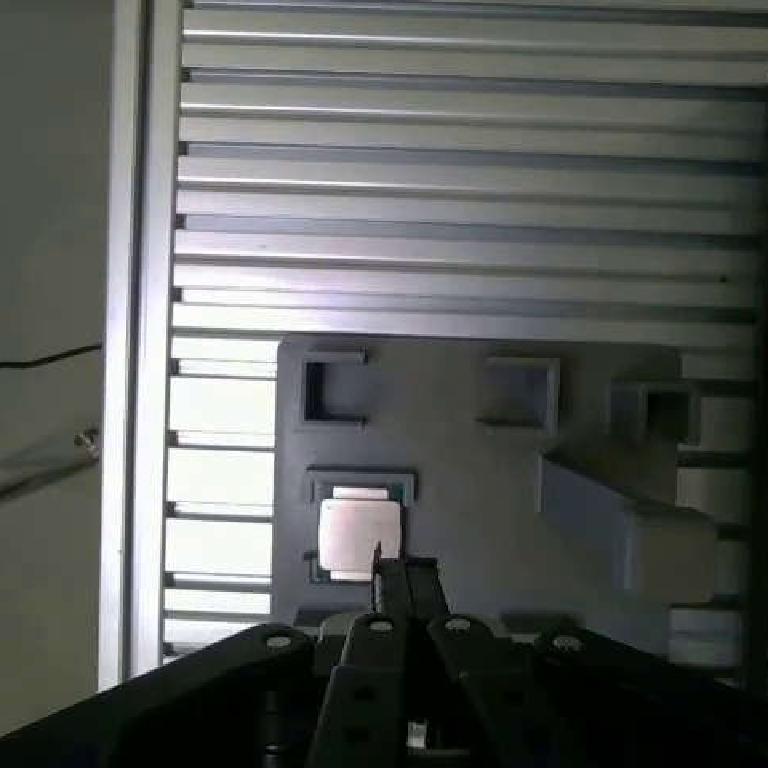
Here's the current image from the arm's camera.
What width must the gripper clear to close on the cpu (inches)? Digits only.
1.7
